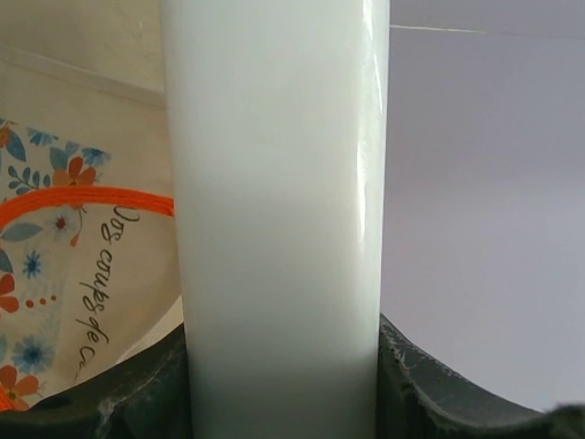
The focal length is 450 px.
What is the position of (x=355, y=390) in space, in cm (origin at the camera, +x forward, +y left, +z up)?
(10.4, -1.5, -4.0)

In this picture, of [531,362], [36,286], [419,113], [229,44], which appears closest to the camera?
[229,44]

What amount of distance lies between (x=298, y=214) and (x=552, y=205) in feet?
2.26

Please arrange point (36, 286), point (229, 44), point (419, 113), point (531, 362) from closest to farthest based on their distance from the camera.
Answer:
1. point (229, 44)
2. point (36, 286)
3. point (531, 362)
4. point (419, 113)

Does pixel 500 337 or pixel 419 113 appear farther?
pixel 419 113

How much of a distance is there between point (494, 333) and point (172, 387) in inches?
27.98

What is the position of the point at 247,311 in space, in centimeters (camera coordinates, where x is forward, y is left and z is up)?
(10.1, 1.0, -2.1)

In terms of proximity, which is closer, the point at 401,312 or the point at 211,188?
the point at 211,188

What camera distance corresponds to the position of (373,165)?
0.317 ft

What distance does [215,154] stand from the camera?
95mm

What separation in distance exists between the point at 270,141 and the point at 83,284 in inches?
11.41

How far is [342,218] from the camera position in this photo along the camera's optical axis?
0.10m

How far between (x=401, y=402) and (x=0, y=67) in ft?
1.48

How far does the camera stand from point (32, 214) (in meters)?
0.35

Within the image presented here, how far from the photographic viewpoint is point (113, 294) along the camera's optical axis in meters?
0.33

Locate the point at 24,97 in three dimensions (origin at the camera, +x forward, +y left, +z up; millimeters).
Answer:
(372, 217, 99)

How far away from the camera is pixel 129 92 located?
0.33 m

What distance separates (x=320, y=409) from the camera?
0.10 m

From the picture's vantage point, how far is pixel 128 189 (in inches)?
11.83

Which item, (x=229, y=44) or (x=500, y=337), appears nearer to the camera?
(x=229, y=44)

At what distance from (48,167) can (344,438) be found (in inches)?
13.08

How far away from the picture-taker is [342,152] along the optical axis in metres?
0.10

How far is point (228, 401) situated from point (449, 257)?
678mm
